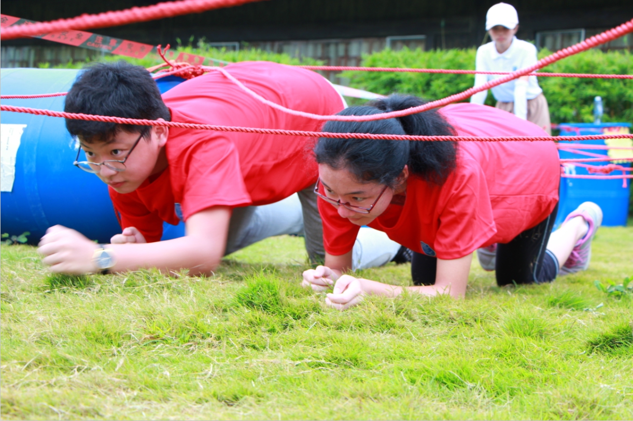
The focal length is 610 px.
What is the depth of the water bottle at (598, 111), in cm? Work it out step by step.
Edge pixels: (598, 95), (598, 124)
Actual size ~ 30.9 cm
Apparent size = 124 - 95 = 29 px
Distance = focal length * actual size / apparent size = 610 * 30.9 / 29 = 650.0 cm
